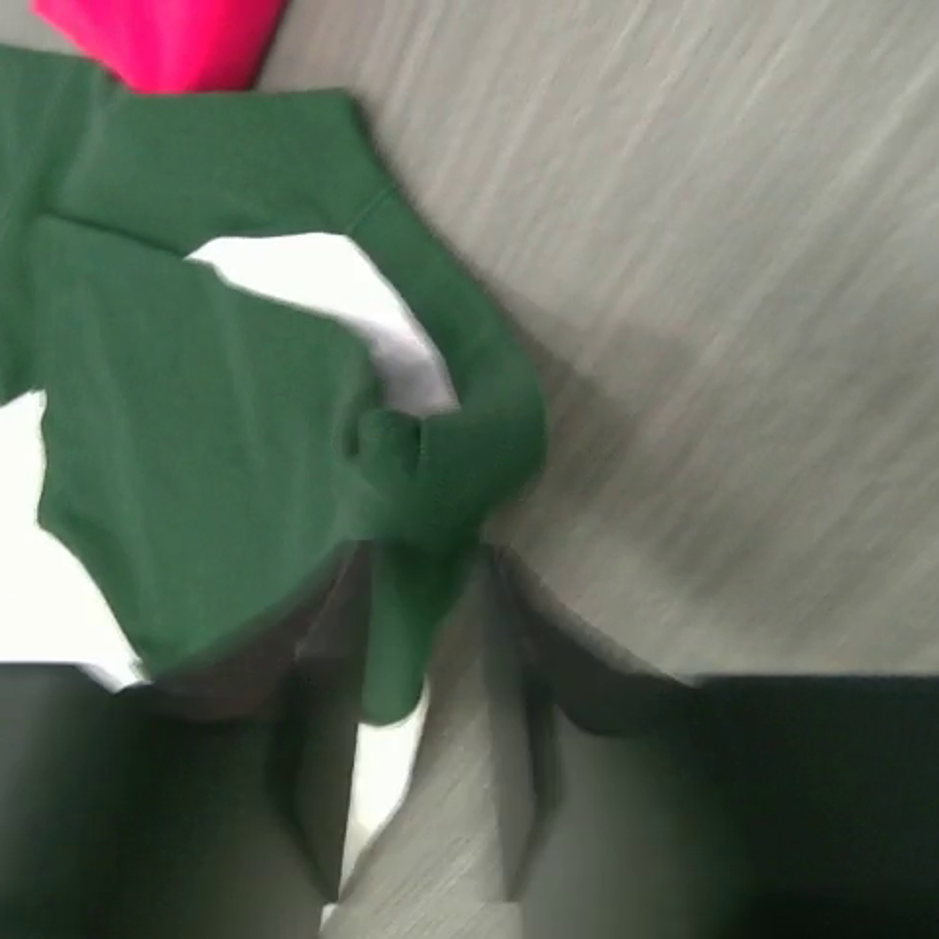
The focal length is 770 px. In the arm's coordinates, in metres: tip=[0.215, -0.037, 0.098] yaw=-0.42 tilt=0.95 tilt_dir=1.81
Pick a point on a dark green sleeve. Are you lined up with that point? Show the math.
Dark green sleeve: at (8, 108)
Going straight down, the gripper lands at: (624, 495)
Gap right in the picture ~ -0.368 m
Gap up in the picture ~ 0.161 m
Picture right, in the arm's axes = (cos(yaw), sin(yaw)) = (cos(-0.42), sin(-0.42)) = (0.913, -0.408)
Picture up, in the arm's axes = (-sin(yaw), cos(yaw)) = (0.408, 0.913)
Move = gap right * picture right + gap up * picture up = -0.368 * (0.913, -0.408) + 0.161 * (0.408, 0.913) = (-0.270, 0.297) m
Target = tip + move = (0.215, -0.037) + (-0.270, 0.297) = (-0.055, 0.260) m
Distance to move = sqrt((-0.270)**2 + 0.297**2) = 0.401 m
Lined up (within 0.02 m)? 0.401 >= 0.02, so no
